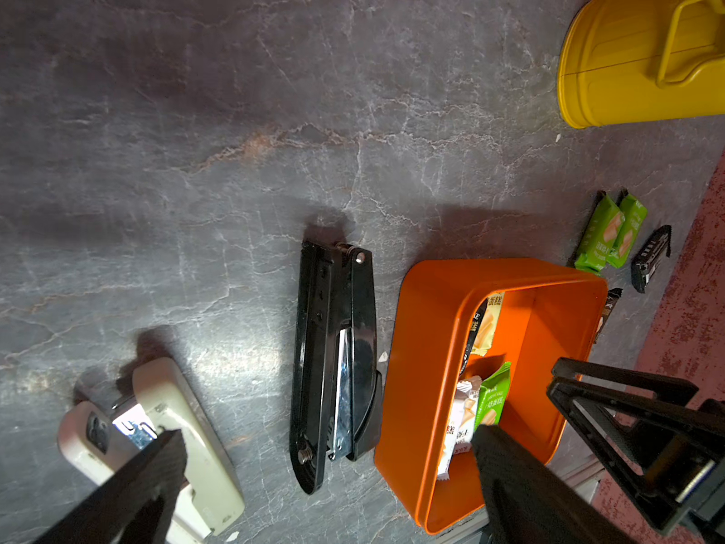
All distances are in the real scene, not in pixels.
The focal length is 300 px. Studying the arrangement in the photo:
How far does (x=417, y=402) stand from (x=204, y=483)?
0.458 feet

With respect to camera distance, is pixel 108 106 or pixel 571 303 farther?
pixel 571 303

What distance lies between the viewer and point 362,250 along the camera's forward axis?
17.3 cm

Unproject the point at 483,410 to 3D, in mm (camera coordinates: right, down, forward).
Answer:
(115, 125, 312)

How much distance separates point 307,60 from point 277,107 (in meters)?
0.028

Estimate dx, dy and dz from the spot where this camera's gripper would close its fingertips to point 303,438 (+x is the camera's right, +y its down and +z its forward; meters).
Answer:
(-0.029, 0.052, 0.104)

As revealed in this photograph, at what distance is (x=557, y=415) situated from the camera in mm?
326

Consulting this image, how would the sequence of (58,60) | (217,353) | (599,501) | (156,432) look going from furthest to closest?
(599,501), (217,353), (156,432), (58,60)

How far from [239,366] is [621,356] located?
0.633m

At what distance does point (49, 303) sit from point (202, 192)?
0.259 ft

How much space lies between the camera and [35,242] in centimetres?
11.1

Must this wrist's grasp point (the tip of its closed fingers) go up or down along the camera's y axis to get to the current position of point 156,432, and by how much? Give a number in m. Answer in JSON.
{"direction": "down", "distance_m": 0.019}

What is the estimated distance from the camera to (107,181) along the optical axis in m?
0.120

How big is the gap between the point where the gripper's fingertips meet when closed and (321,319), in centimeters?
8.9

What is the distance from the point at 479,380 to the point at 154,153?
300 millimetres

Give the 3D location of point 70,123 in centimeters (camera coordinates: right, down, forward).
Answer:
(-11.6, -5.5, 10.9)

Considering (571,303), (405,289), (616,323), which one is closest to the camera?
(405,289)

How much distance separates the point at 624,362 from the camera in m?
0.573

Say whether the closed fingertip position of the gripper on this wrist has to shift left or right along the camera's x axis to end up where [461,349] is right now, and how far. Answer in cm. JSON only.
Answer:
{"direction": "right", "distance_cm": 6.9}

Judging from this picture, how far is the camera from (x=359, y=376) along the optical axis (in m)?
0.198

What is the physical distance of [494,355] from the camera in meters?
0.329

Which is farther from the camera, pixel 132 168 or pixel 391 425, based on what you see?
pixel 391 425

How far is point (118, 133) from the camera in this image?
118 millimetres

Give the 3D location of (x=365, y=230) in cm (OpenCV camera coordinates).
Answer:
(0.1, -2.6, 20.2)

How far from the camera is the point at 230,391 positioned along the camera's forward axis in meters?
0.177

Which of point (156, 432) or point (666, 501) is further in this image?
point (666, 501)

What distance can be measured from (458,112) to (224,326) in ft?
0.666
